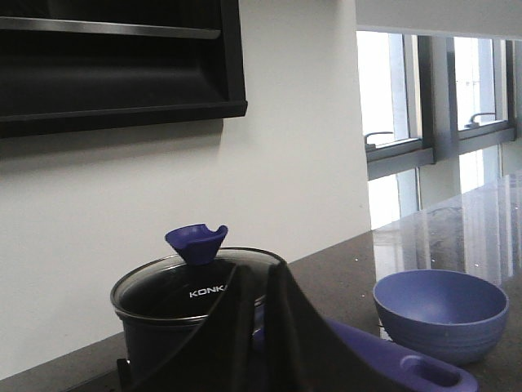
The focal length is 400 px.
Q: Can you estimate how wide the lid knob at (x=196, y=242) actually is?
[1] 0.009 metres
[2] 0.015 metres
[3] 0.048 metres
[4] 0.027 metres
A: 3
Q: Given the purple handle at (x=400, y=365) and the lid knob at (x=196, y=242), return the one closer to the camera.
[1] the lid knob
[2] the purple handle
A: 2
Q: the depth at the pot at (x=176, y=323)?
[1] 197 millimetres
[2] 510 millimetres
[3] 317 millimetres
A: 3
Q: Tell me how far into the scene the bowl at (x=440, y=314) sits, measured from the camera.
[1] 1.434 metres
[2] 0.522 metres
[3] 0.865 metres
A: 2
